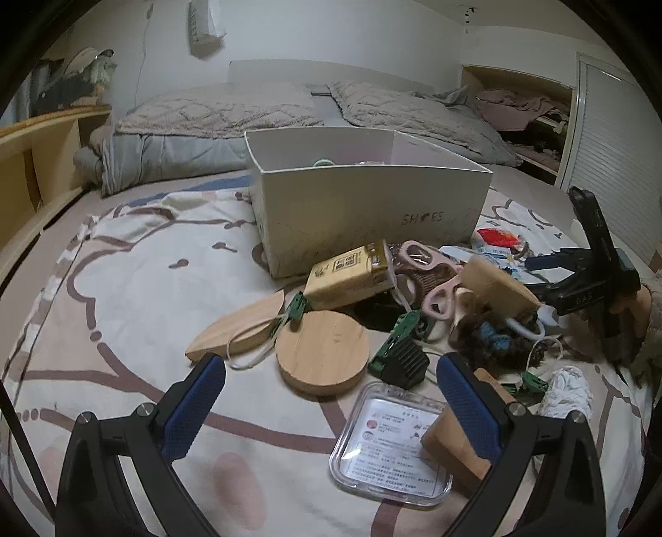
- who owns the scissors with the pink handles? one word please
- unknown
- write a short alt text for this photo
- a pile of small household items lies on a bed in front of an open box, with black gripper jaws in the foreground.
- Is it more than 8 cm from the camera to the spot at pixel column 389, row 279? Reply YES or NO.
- YES
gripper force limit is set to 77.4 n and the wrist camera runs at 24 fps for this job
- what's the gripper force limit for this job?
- the gripper force limit is 77.4 n.
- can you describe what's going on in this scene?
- an assortment of small things, including wooden pieces, pink-handled scissors and a clear plastic case, is piled on a patterned bedspread beside an open white box. black gripper fingers with blue pads reach in from the bottom, and another black gripper is held by a hand on the right. behind them are pillows, wooden shelves and a pale wall.
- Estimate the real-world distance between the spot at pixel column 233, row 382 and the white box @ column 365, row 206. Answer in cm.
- About 19.5 cm
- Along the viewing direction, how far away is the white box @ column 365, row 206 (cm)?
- About 24.0 cm
